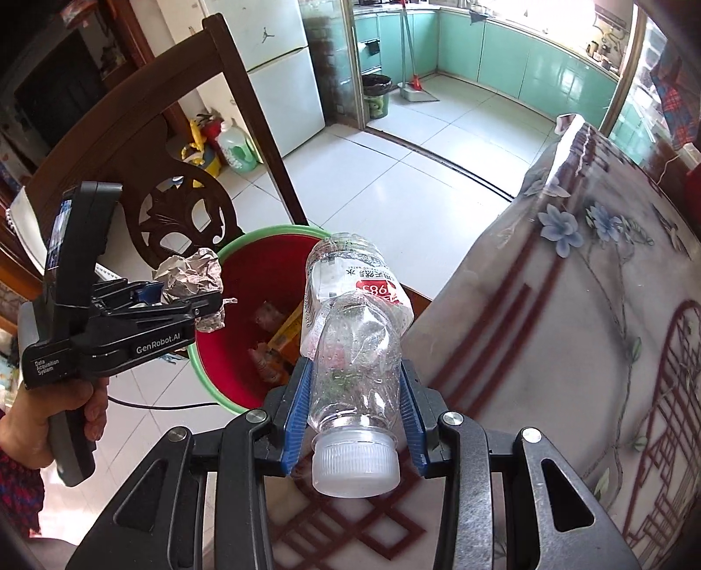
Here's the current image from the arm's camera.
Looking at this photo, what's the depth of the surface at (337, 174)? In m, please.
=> about 1.292 m
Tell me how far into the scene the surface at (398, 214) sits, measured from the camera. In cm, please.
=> about 114.3 cm
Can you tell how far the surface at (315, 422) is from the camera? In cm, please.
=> about 10.3 cm
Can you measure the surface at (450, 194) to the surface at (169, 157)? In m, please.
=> about 1.179 m
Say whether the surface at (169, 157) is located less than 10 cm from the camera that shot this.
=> no
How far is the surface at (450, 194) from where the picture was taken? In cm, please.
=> about 116.0 cm
